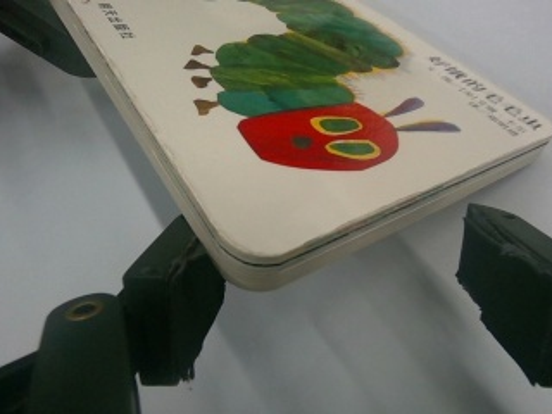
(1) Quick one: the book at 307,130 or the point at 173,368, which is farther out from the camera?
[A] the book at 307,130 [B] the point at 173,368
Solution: [A] the book at 307,130
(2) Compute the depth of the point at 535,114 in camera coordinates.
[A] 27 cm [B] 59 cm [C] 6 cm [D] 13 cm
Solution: [D] 13 cm
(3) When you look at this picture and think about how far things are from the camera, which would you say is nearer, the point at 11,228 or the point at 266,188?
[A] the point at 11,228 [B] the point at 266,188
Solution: [B] the point at 266,188
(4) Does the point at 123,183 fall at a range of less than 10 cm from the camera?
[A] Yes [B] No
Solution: [B] No
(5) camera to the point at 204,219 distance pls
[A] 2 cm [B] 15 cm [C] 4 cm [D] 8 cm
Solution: [D] 8 cm
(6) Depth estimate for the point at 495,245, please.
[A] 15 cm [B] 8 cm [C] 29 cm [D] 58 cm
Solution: [B] 8 cm
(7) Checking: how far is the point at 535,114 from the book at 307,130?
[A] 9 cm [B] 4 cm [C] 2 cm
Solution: [A] 9 cm
